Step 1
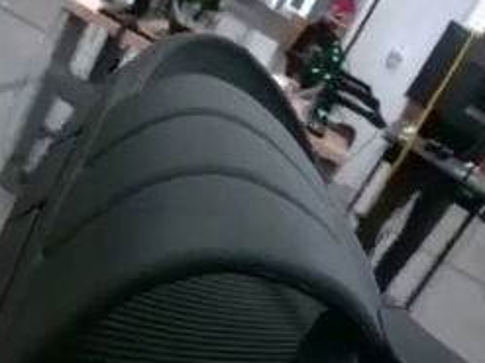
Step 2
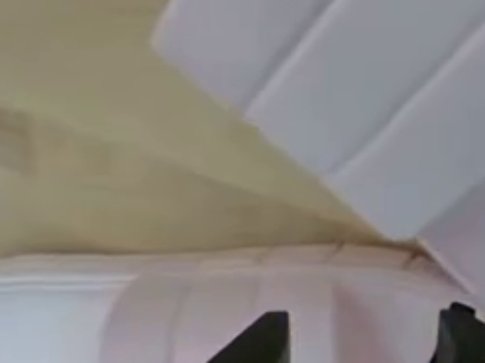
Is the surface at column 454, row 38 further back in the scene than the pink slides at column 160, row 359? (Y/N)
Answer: N.
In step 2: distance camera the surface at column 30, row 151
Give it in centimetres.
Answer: Roughly 26 cm.
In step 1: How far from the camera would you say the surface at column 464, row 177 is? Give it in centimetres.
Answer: Roughly 268 cm.
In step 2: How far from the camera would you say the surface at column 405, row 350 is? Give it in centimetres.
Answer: Roughly 17 cm.
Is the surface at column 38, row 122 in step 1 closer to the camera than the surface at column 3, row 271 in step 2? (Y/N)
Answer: N.
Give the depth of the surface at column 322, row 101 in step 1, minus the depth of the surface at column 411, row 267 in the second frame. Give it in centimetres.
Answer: 266 cm.
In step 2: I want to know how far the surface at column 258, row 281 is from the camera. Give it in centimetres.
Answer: Roughly 19 cm.
